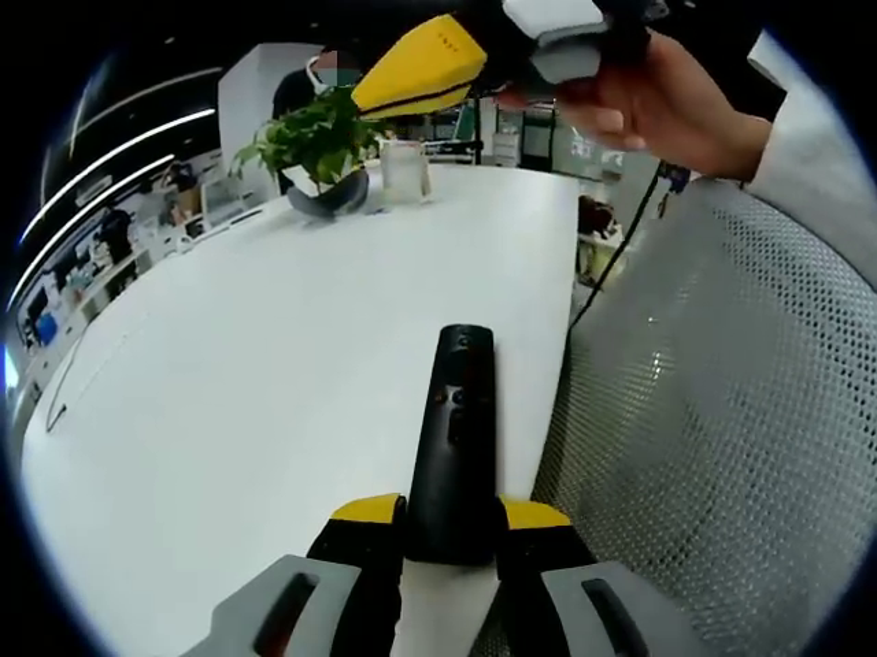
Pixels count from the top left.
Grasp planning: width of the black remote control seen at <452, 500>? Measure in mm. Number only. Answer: 33
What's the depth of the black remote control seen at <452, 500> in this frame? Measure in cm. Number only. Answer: 10.4
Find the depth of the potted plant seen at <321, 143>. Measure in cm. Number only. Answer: 42.7
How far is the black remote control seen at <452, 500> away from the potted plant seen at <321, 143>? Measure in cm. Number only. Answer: 63.9
